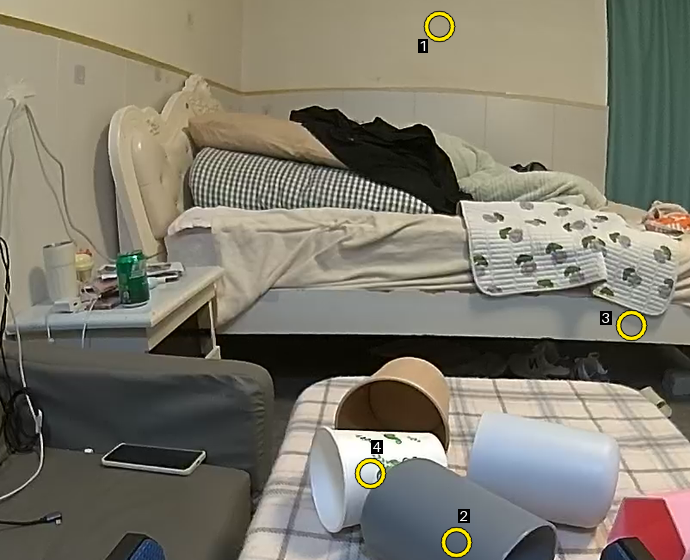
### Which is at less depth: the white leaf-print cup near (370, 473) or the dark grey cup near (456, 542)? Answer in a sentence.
Measured from the camera, the closer of the white leaf-print cup near (370, 473) and the dark grey cup near (456, 542) is the dark grey cup.

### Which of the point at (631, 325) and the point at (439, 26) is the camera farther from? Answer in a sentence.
Of the two, the point at (631, 325) and the point at (439, 26), the farther is the point at (439, 26).

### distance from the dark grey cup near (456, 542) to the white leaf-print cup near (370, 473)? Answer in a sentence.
The actual distance between the dark grey cup near (456, 542) and the white leaf-print cup near (370, 473) is close to 8.7 centimeters.

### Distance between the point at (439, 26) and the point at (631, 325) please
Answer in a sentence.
The distance of the point at (439, 26) from the point at (631, 325) is about 207.3 centimeters.

